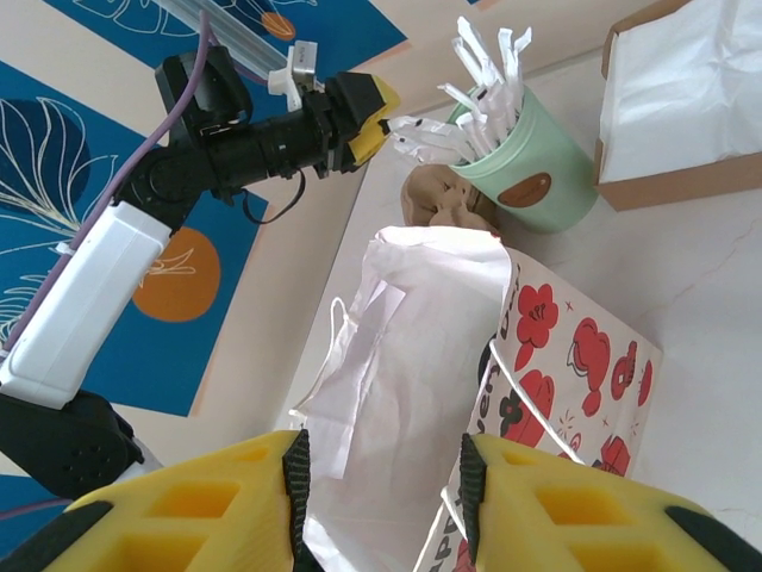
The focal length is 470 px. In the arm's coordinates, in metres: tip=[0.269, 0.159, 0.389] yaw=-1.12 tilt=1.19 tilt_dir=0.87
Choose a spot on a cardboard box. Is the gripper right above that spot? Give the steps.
Cardboard box: pixel (739, 173)
Going straight down, the gripper lands: right of the picture
Error right in the picture: about 0.078 m (as if seen from straight overhead; perspective puts the point's pixel left of the landing spot)
Error up in the picture: about 0.268 m
Picture right, in the arm's axes = (cos(yaw), sin(yaw)) = (cos(-1.12), sin(-1.12)) = (0.436, -0.900)
Picture up, in the arm's axes = (-sin(yaw), cos(yaw)) = (0.900, 0.436)
Move = error right * picture right + error up * picture up = 0.078 * (0.436, -0.900) + 0.268 * (0.900, 0.436) = (0.275, 0.047) m
New position = tip + move = (0.269, 0.159) + (0.275, 0.047) = (0.544, 0.206) m
Distance to move = sqrt(0.275^2 + 0.047^2) = 0.279 m
Lined up (within 0.02 m)? 0.279 >= 0.02, so no
